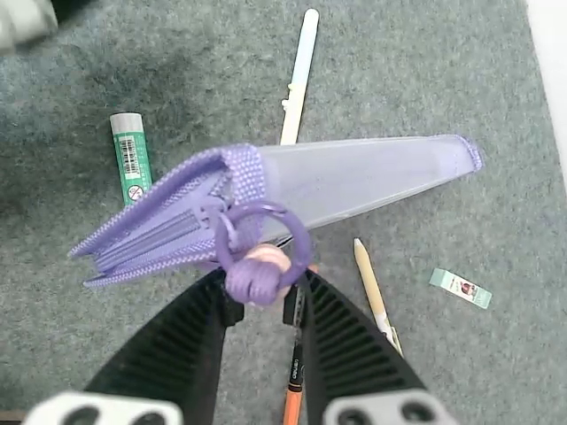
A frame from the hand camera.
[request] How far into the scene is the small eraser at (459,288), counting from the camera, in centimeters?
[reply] I'd say 35.5 cm.
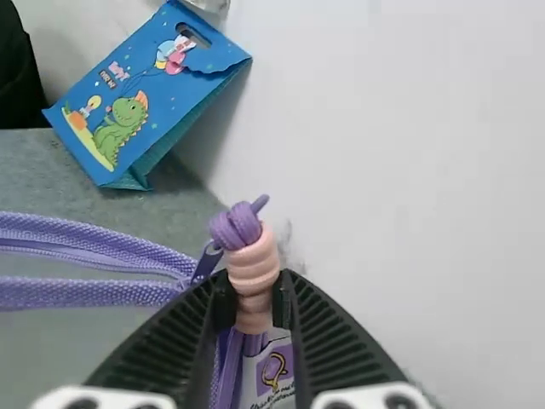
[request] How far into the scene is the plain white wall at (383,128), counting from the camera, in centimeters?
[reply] I'd say 40.9 cm.
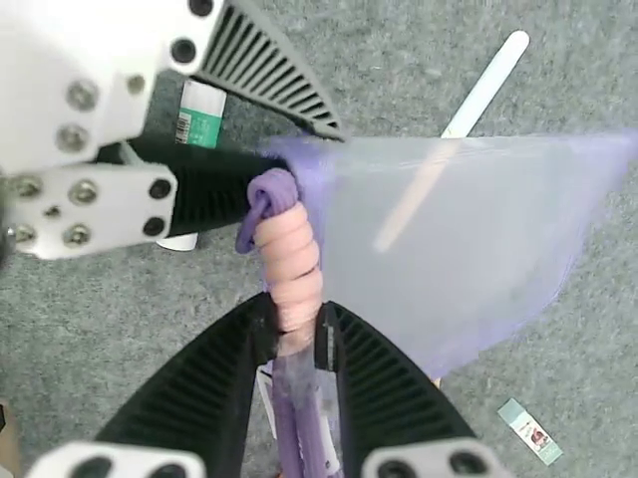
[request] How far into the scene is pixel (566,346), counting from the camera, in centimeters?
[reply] I'd say 31.7 cm.
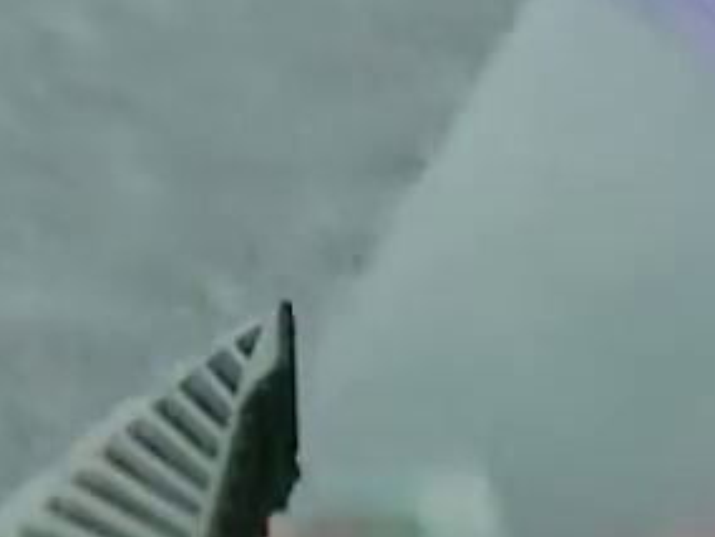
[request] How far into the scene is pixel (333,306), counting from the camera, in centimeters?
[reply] I'd say 32.8 cm.
